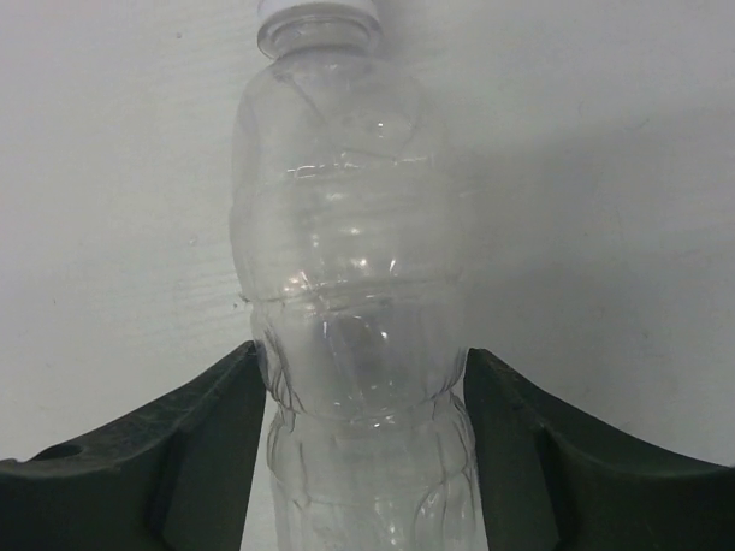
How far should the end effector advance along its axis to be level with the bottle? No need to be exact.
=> 17 millimeters
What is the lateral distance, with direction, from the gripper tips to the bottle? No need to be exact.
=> 5 millimeters left
